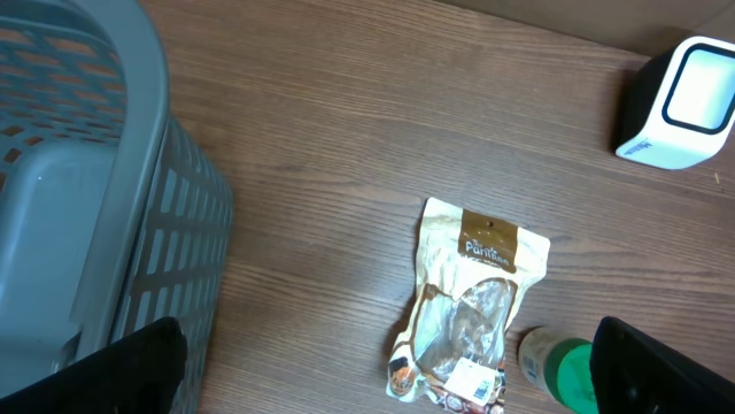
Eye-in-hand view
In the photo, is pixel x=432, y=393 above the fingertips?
no
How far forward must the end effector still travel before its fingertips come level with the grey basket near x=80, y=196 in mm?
300
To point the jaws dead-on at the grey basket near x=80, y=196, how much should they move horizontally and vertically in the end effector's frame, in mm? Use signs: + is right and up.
(-319, -95)
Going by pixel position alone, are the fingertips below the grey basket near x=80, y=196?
yes
